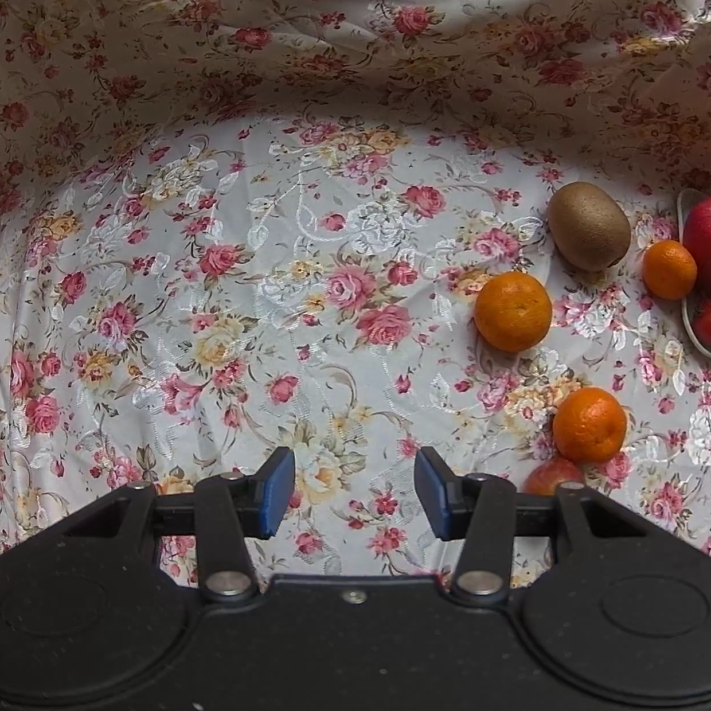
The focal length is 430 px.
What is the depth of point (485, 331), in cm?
22.0
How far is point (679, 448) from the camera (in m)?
0.219
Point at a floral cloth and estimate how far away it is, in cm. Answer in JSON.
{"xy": [194, 227], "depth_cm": 25.8}
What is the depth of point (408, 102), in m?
0.284
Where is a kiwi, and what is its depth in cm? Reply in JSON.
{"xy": [589, 227], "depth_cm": 21.5}
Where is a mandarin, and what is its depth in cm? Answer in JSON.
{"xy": [589, 424], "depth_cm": 19.3}
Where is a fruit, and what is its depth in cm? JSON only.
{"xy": [512, 316], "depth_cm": 20.8}
